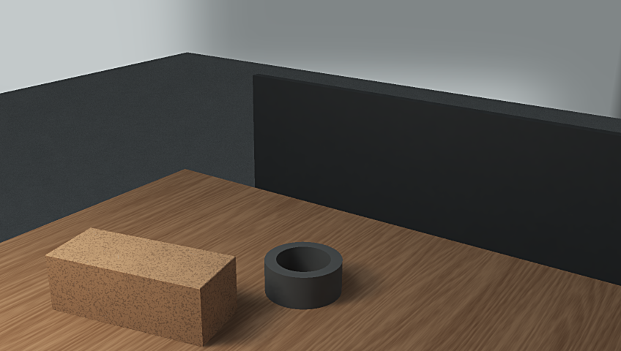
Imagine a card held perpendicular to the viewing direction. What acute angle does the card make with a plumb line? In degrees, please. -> ~21°
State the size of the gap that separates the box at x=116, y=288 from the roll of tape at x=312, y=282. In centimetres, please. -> ~5.1 centimetres
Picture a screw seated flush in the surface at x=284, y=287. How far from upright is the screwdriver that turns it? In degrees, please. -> ~90°
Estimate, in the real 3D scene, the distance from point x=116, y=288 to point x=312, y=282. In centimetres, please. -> ~25.0 centimetres
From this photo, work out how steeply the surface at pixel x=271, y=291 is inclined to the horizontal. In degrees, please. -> ~90°
